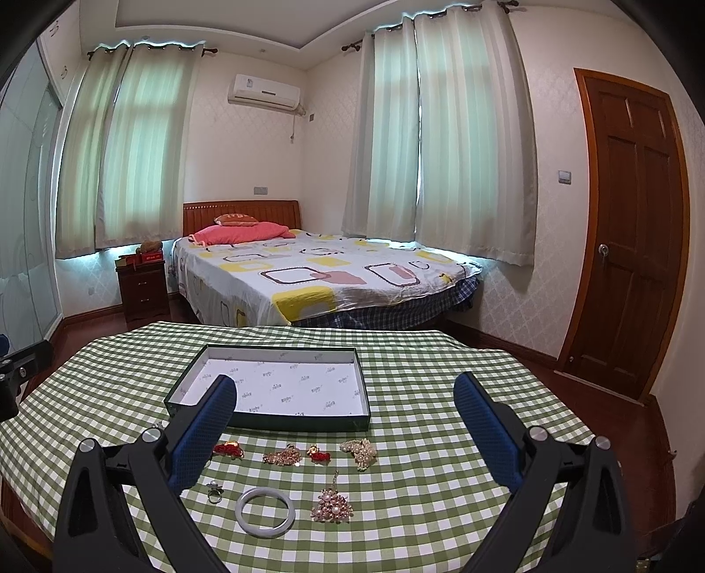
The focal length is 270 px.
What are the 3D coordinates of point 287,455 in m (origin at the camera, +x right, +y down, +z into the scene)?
(-0.075, 0.206, 0.316)

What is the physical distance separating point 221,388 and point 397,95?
2.431 meters

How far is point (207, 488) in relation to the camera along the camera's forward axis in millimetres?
245

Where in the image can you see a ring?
[215,494]

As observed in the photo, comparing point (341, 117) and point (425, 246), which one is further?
point (341, 117)

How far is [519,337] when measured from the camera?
5.020 feet

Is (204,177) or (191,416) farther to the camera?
(204,177)

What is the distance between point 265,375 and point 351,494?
30.1cm

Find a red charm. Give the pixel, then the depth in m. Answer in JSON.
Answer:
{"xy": [228, 450], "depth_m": 0.307}

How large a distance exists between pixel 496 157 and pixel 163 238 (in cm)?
278.8

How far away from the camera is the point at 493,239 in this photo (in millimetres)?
1513

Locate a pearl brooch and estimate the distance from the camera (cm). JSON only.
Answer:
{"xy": [332, 508], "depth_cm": 24.2}

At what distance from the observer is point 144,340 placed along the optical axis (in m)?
0.580

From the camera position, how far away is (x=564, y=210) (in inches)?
44.89

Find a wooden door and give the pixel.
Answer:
(630,229)

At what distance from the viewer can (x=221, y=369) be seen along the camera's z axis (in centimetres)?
50.7

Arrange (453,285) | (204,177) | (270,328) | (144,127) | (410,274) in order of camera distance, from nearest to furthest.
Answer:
(270,328) < (410,274) < (453,285) < (144,127) < (204,177)

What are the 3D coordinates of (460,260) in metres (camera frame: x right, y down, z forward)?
(0.809, -0.293, 1.725)

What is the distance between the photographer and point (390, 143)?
188.7cm

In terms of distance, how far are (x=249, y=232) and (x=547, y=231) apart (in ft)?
7.635

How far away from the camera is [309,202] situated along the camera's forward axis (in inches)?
116.02

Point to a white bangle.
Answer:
(265, 511)
